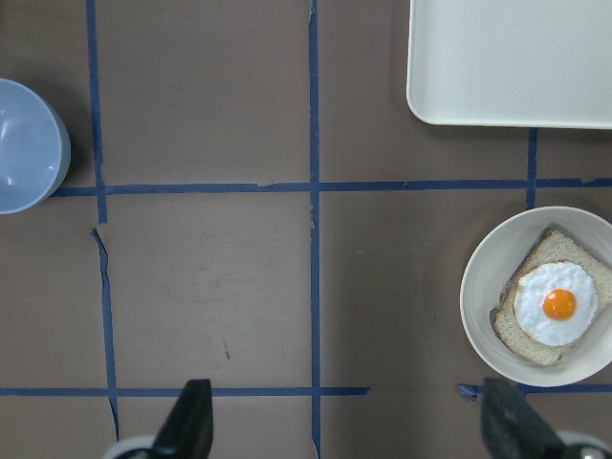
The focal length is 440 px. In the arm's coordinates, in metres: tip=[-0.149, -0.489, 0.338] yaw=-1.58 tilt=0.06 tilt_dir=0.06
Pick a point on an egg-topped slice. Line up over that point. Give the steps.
Egg-topped slice: at (556, 300)
Going straight down, the gripper lands at: (323, 264)
Error right in the picture ≈ 0.245 m
Error up in the picture ≈ -0.038 m
Picture right, in the arm's axes = (cos(yaw), sin(yaw)) = (cos(-1.58), sin(-1.58)) = (-0.009, -1.000)
Picture up, in the arm's axes = (-sin(yaw), cos(yaw)) = (1.000, -0.009)
Move = error right × picture right + error up × picture up = 0.245 × (-0.009, -1.000) + (-0.038) × (1.000, -0.009) = (-0.040, -0.245) m
New position = tip + move = (-0.149, -0.489) + (-0.040, -0.245) = (-0.189, -0.734) m
Length of the move = √((-0.040)² + (-0.245)²) = 0.248 m
Lined up already (within 0.02 m)? 0.248 ≥ 0.02, so no
